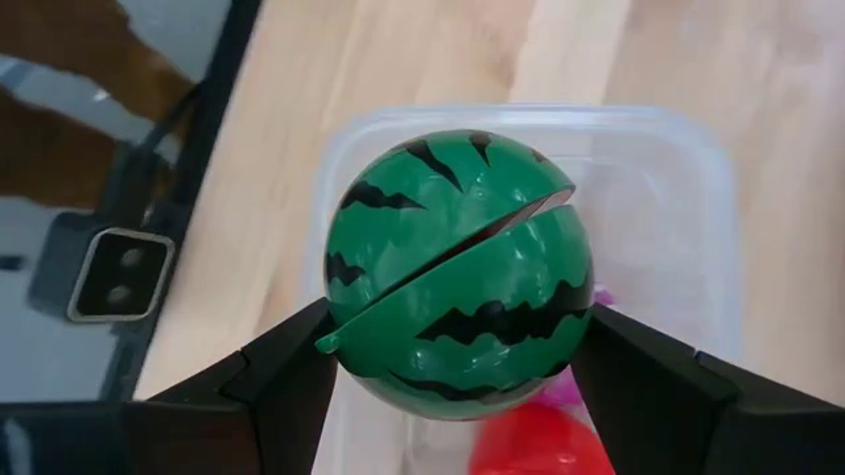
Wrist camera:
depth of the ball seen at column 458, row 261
Looks like 77 mm.
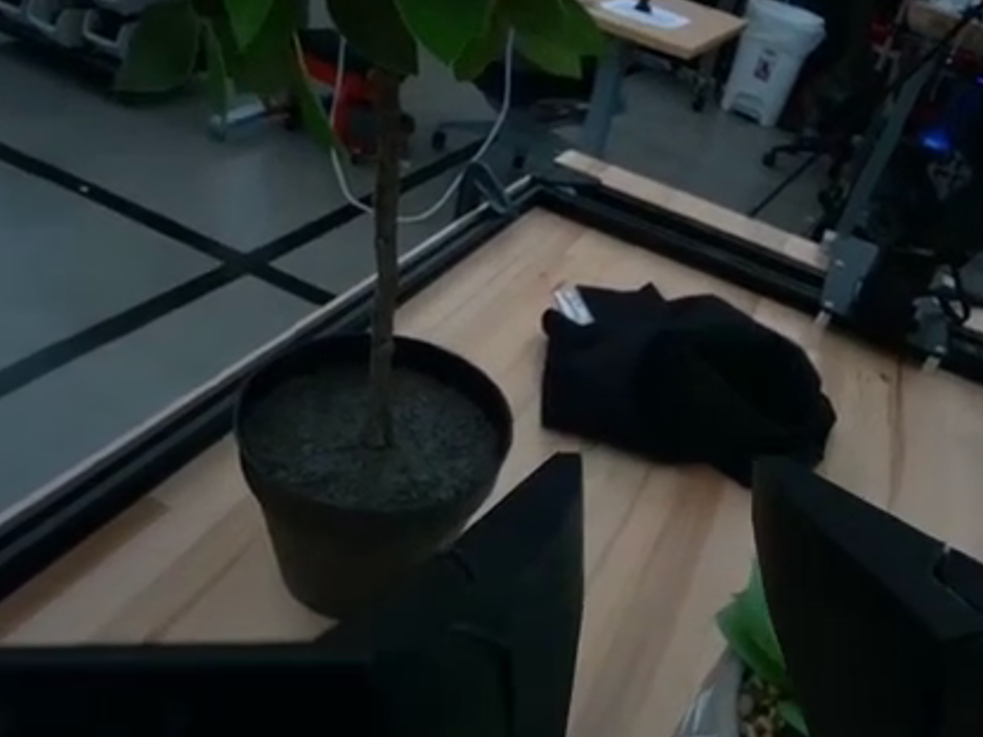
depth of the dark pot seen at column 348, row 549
Looks like 314 mm.
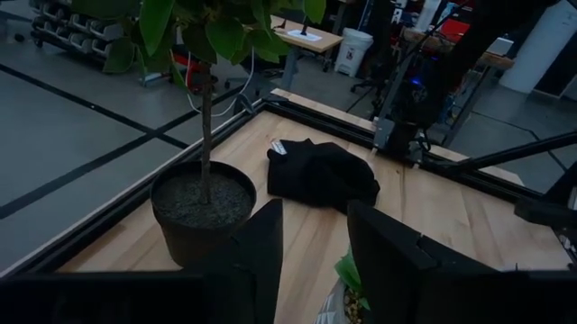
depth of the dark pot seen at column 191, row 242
Looks like 315 mm.
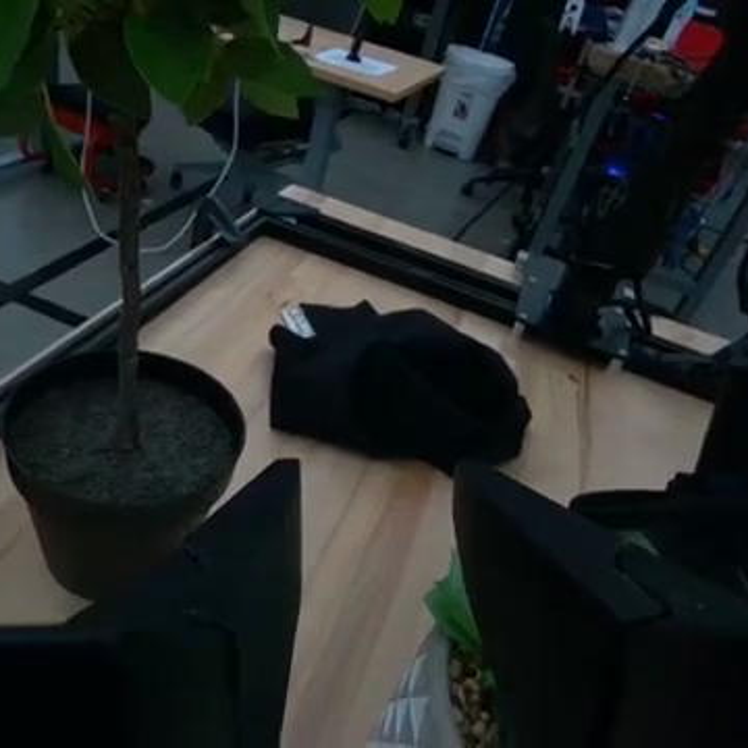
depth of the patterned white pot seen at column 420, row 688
Looks like 237 mm.
